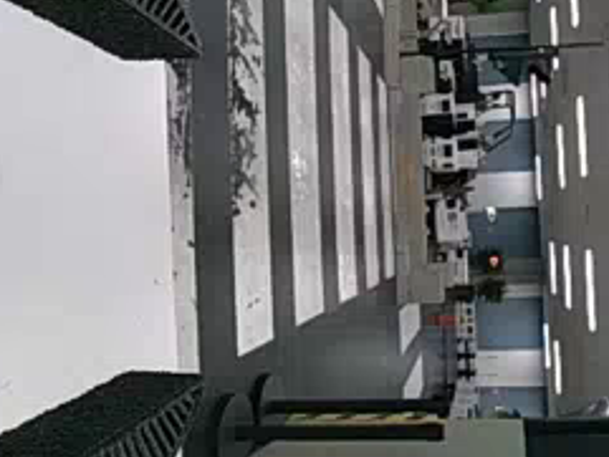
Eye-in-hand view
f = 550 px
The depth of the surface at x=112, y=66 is 21.7 in.
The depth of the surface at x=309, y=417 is 119.2 in.
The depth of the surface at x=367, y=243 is 197.3 in.
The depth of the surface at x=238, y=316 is 99.0 in.
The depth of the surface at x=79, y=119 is 20.0 in.
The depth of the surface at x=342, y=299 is 162.5 in.
